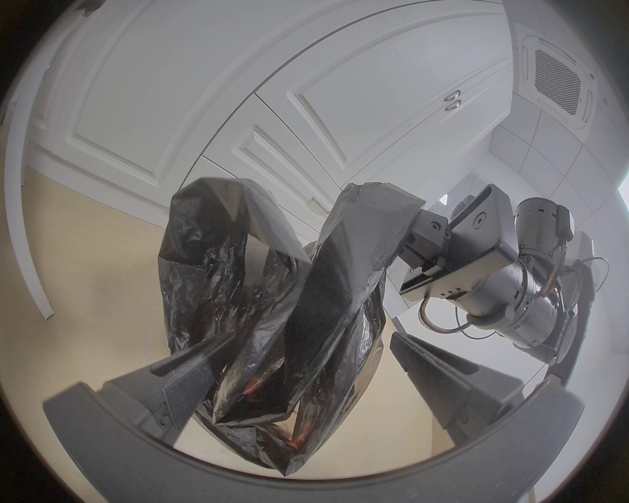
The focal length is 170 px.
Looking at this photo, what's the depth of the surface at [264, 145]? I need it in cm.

Maybe 36.7 cm.

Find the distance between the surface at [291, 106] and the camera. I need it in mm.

Estimated at 317 mm.

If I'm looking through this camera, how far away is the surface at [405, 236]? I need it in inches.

Close to 3.5 in.

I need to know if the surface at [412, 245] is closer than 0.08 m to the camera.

Nope

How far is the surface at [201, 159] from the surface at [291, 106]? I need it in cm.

About 24.2 cm, straight-line.

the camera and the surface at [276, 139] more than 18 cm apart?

Yep

